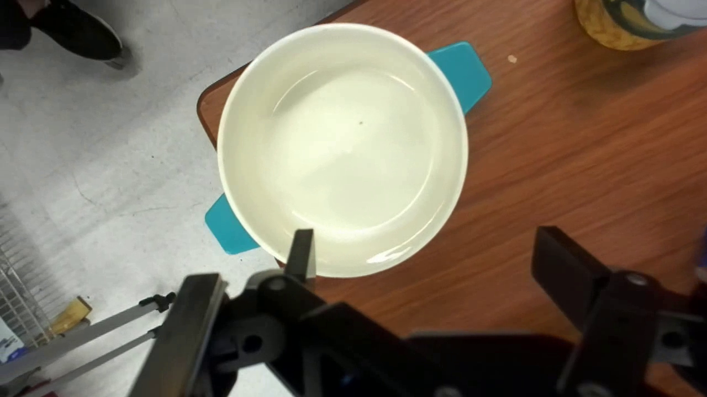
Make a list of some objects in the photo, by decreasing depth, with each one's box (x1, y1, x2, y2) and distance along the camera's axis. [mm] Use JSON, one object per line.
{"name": "yellow block", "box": [51, 297, 92, 335], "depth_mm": 1079}
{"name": "metal wire basket", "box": [0, 233, 54, 348], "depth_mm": 1063}
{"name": "black shoe", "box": [30, 0, 122, 61], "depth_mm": 850}
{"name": "white pot", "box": [218, 24, 468, 277], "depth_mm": 261}
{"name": "yellow jar", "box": [574, 0, 699, 51], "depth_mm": 205}
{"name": "blue object", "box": [205, 41, 492, 255], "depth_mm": 199}

